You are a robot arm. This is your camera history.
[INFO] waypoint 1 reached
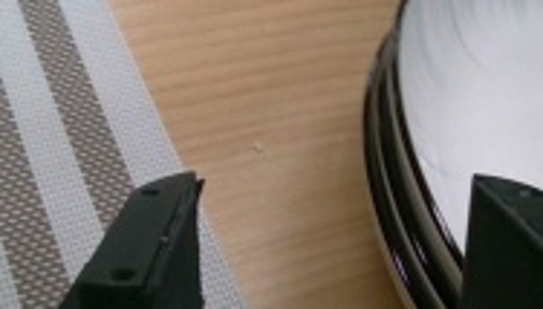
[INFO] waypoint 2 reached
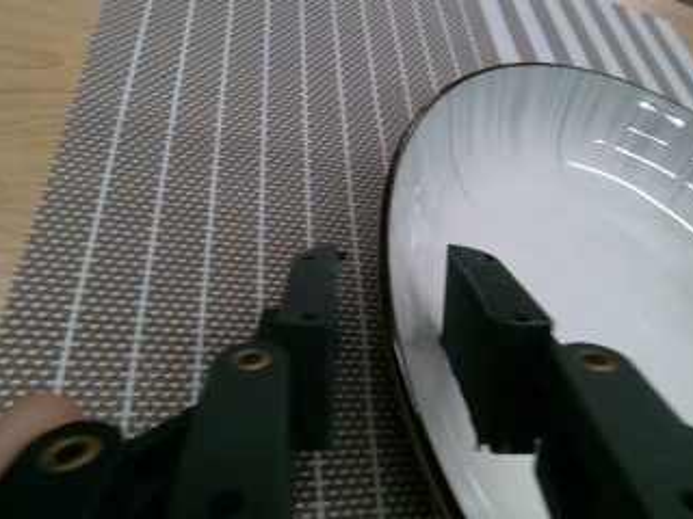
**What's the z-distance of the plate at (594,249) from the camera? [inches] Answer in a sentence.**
Seen from the camera, the plate at (594,249) lies at a depth of 5.9 inches.

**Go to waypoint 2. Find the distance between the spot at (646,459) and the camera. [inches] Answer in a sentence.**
The estimated depth of the spot at (646,459) from the camera is 1.9 inches.

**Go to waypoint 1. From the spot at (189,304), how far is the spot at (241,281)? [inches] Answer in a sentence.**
The distance from the spot at (189,304) to the spot at (241,281) is 2.6 inches.

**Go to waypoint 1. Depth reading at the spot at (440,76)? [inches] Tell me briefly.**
The spot at (440,76) sits 6.8 inches from the camera.

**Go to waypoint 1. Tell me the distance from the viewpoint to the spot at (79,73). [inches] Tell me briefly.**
The depth of the spot at (79,73) is 7.2 inches.

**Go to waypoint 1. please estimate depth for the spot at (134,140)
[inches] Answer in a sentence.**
Looking through the camera, the spot at (134,140) is about 6.8 inches away.

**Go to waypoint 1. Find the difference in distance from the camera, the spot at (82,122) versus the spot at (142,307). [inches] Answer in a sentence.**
Along the depth axis, the spot at (82,122) lies beyond the spot at (142,307) by 4.0 inches.

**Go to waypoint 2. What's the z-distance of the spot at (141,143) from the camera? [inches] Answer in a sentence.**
The estimated depth of the spot at (141,143) from the camera is 4.8 inches.

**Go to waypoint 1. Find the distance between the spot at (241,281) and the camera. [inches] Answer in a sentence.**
In camera coordinates, the spot at (241,281) has a depth of 6.1 inches.

